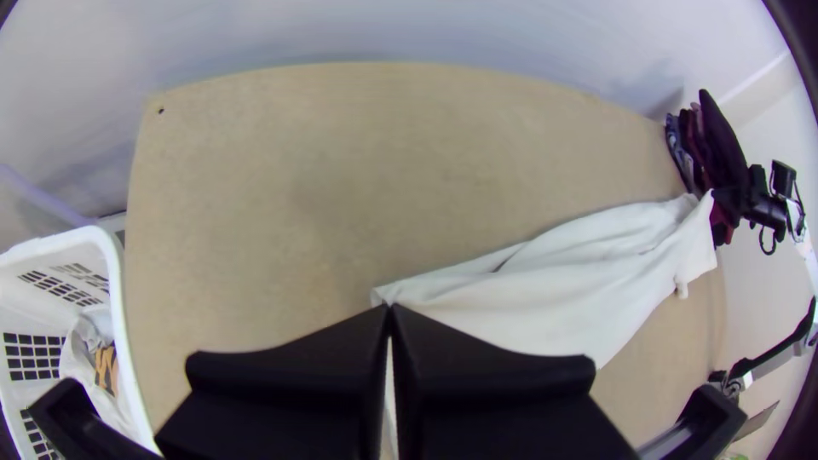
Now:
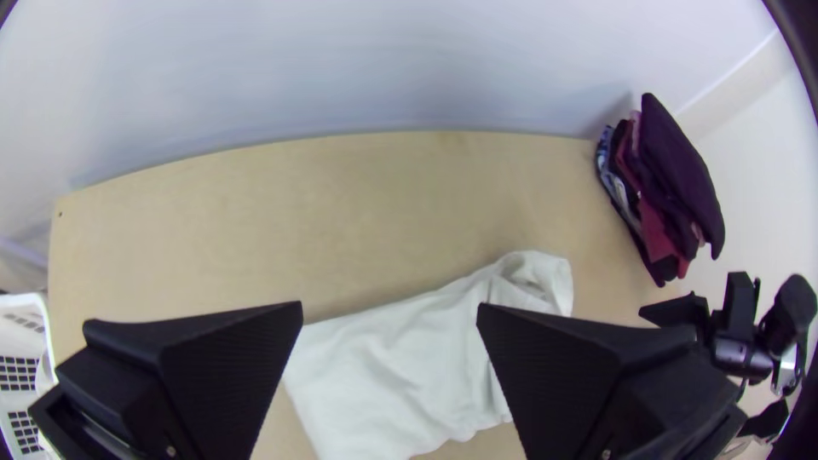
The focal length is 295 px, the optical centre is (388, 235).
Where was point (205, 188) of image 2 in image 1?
[422, 95]
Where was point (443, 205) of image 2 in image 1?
[603, 152]
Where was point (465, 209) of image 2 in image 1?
[614, 158]
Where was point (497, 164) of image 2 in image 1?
[620, 129]
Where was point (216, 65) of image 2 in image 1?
out of view
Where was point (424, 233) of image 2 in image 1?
[599, 171]
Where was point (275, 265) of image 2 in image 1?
[515, 179]
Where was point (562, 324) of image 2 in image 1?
on the gripper
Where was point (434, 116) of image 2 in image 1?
[570, 83]
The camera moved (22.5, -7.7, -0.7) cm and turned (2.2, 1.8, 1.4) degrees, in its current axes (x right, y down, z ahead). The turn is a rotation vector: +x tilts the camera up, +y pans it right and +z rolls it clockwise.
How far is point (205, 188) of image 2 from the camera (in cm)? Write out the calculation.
In image 1: (422, 95)
Lens distortion: too large to triangulate
Depth by eye ≈ 27.9 cm
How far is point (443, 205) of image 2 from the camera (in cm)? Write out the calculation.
In image 1: (603, 152)
Lens distortion: too large to triangulate
Depth by eye ≈ 34.1 cm
